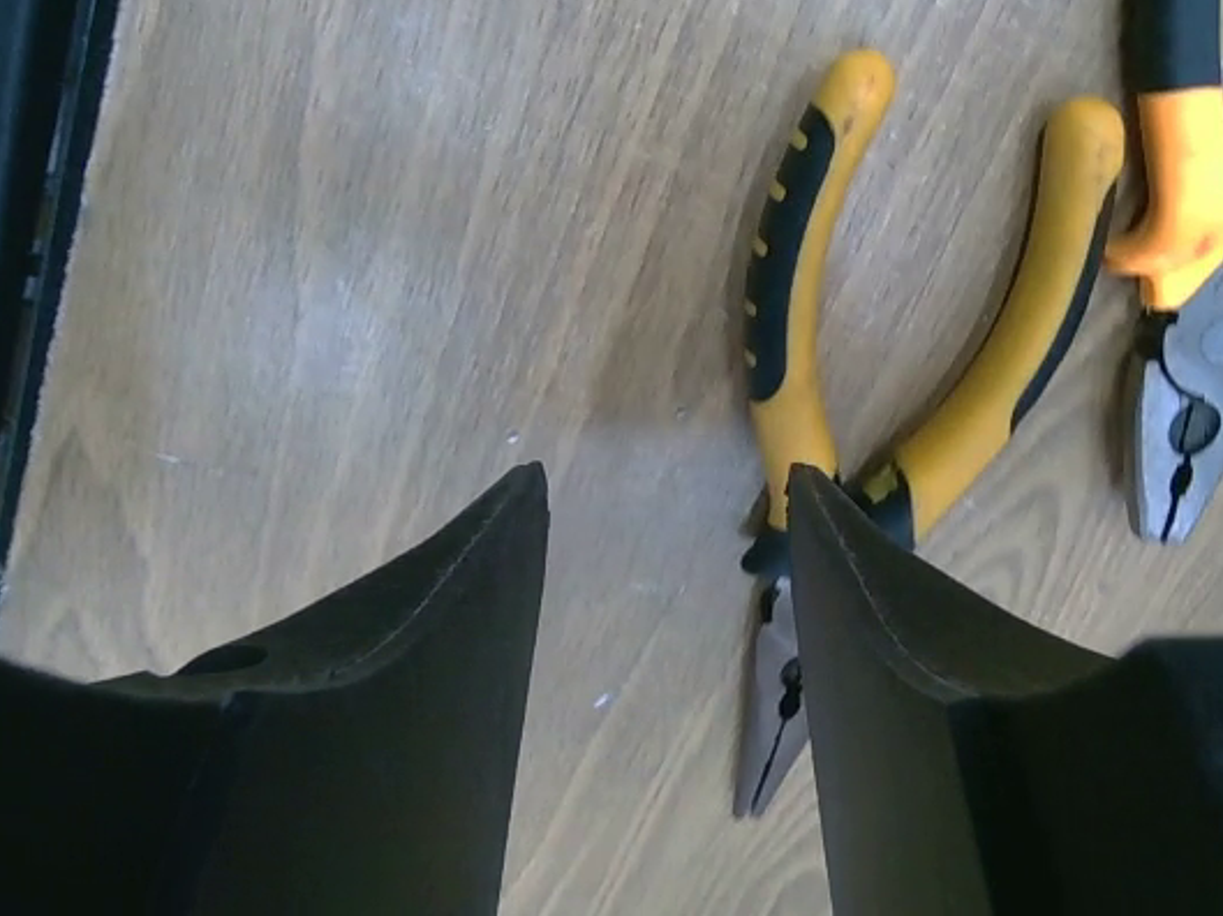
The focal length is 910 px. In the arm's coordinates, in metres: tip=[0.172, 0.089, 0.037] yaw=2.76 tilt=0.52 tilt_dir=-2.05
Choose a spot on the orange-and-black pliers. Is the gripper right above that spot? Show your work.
Orange-and-black pliers: pixel (1221, 267)
Going straight down, the gripper lands at: (662, 419)
Error right in the image ≈ 0.097 m
Error up in the image ≈ 0.031 m
Image right, in the arm's axes = (cos(yaw), sin(yaw)) = (cos(2.76), sin(2.76)) = (-0.928, 0.372)
Image up, in the arm's axes = (-sin(yaw), cos(yaw)) = (-0.372, -0.928)
Move = error right × image right + error up × image up = 0.097 × (-0.928, 0.372) + 0.031 × (-0.372, -0.928) = (-0.102, 0.007) m
Goal = tip + move = (0.172, 0.089) + (-0.102, 0.007) = (0.070, 0.096) m
Distance to move = √((-0.102)² + 0.007²) = 0.102 m
Lined up (within 0.02 m)? 0.102 ≥ 0.02, so no
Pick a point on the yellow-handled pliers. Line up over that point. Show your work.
Yellow-handled pliers: pixel (914, 486)
Going straight down, the gripper lands at: (662, 419)
Error right in the image ≈ 0.046 m
Error up in the image ≈ -0.009 m
Image right, in the arm's axes = (cos(yaw), sin(yaw)) = (cos(2.76), sin(2.76)) = (-0.928, 0.372)
Image up, in the arm's axes = (-sin(yaw), cos(yaw)) = (-0.372, -0.928)
Move = error right × image right + error up × image up = 0.046 × (-0.928, 0.372) + (-0.009) × (-0.372, -0.928) = (-0.039, 0.025) m
Goal = tip + move = (0.172, 0.089) + (-0.039, 0.025) = (0.133, 0.114) m
Distance to move = √((-0.039)² + 0.025²) = 0.046 m
Already lined up (within 0.02 m)? 0.046 ≥ 0.02, so no
